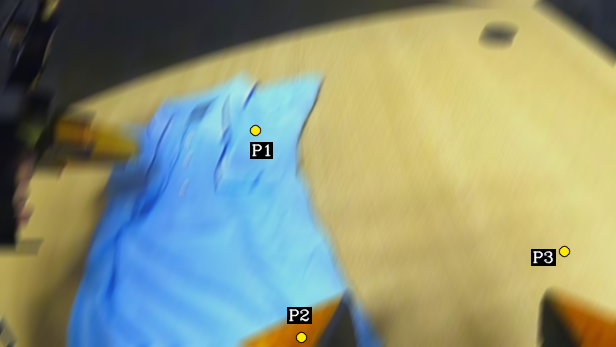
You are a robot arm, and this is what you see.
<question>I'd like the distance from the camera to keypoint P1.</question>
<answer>about 420 mm</answer>
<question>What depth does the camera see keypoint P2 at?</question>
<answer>about 121 mm</answer>
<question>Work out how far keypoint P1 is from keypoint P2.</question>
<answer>about 326 mm</answer>
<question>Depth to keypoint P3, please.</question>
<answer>about 217 mm</answer>
